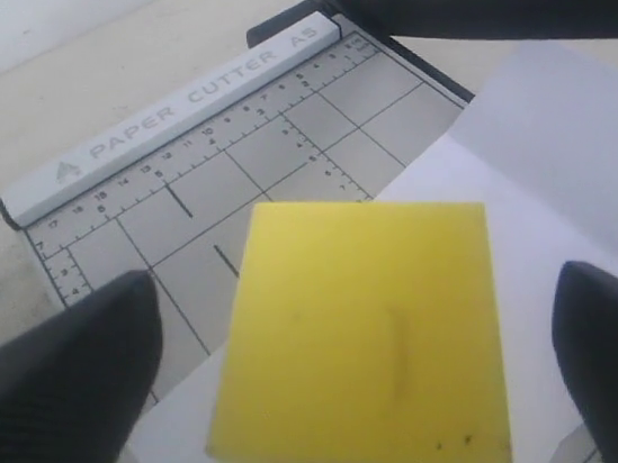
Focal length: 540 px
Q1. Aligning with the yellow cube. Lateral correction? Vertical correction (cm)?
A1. Right: 0.3 cm, down: 0.9 cm

